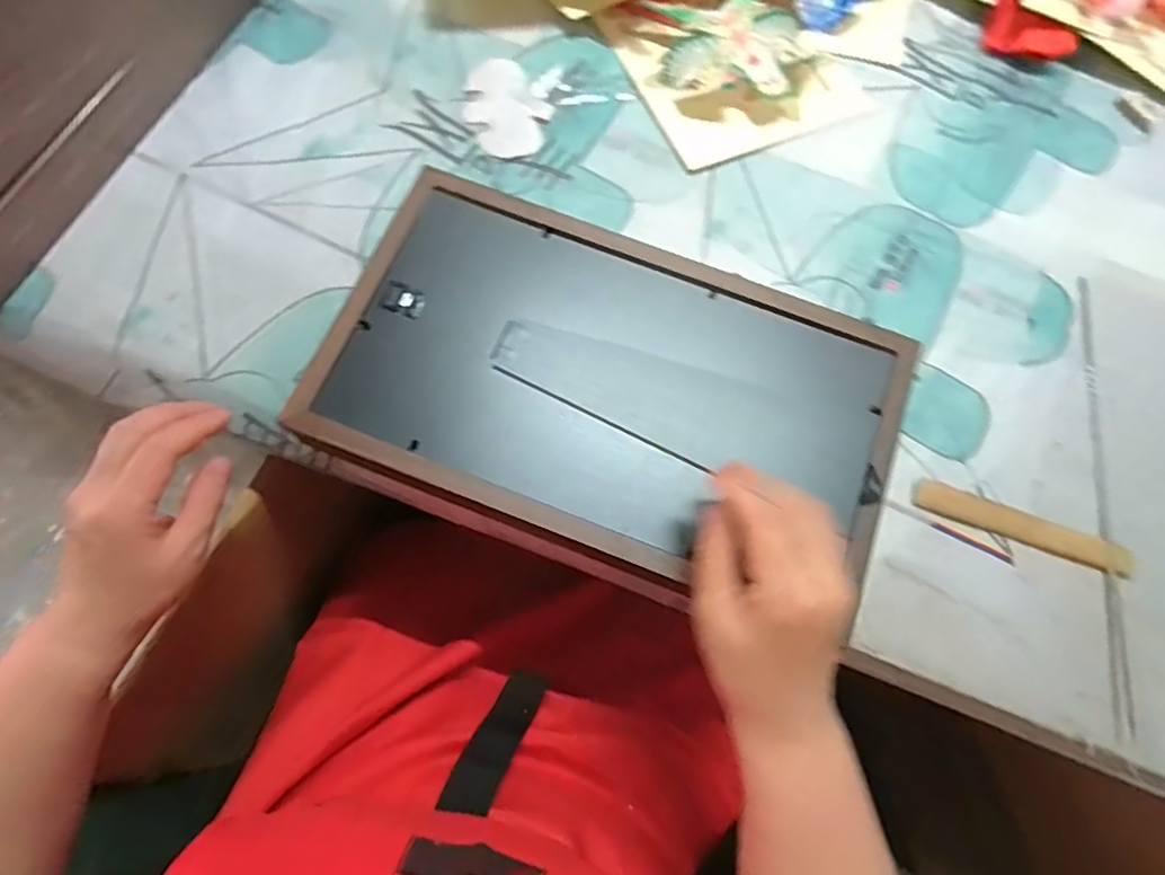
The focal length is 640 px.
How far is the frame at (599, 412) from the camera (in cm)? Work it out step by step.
Edge pixels: (340, 308), (883, 504)
Physical size ~ 36.1 cm
Apparent size = sqrt((883 - 340)**2 + (504 - 308)**2) = 577 px
Depth = focal length * physical size / apparent size = 640 * 36.1 / 577 = 40.0 cm
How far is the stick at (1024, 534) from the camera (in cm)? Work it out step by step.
Edge pixels: (912, 489), (1133, 566)
Physical size ~ 15.3 cm
Apparent size = sqrt((1133 - 912)**2 + (566 - 489)**2) = 234 px
Depth = focal length * physical size / apparent size = 640 * 15.3 / 234 = 41.8 cm
